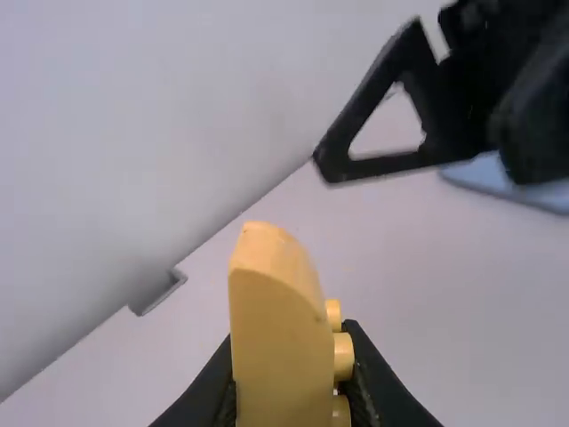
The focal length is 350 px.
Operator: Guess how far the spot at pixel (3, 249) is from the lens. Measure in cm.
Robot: 29.6cm
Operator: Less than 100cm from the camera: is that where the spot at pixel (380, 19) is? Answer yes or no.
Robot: Yes
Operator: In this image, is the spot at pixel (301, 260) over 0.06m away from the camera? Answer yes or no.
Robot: Yes
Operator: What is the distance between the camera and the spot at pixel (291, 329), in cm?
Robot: 6.7cm
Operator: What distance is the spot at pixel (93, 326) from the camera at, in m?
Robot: 0.387m
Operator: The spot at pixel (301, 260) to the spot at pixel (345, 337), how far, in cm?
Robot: 2.0cm
